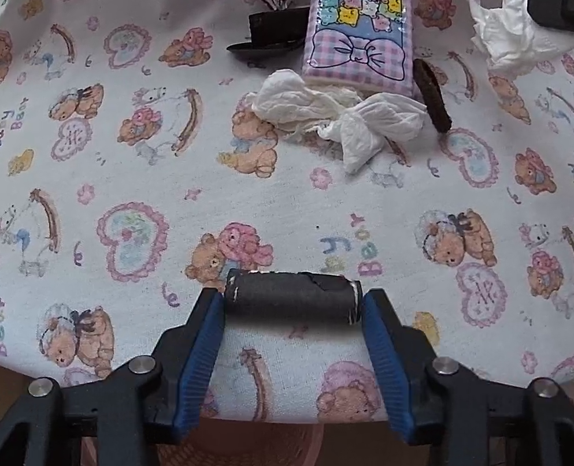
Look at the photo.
**How far does the spot at pixel (49,387) lie from the point of view of this shot?
A) 32 mm B) 67 mm**
B)

**Please identify which of the spot at pixel (370,339) and the spot at pixel (326,202) is nearest the camera.
A) the spot at pixel (326,202) B) the spot at pixel (370,339)**
B)

**how far away is the spot at pixel (370,339) from the spot at pixel (92,194)
A) 93 mm B) 134 mm**
B)

**Range to the spot at pixel (428,43)?
A) 196 mm B) 91 mm**
A)

**Estimate the distance between the camera and the spot at pixel (92,194).
A) 76 mm B) 147 mm**
B)

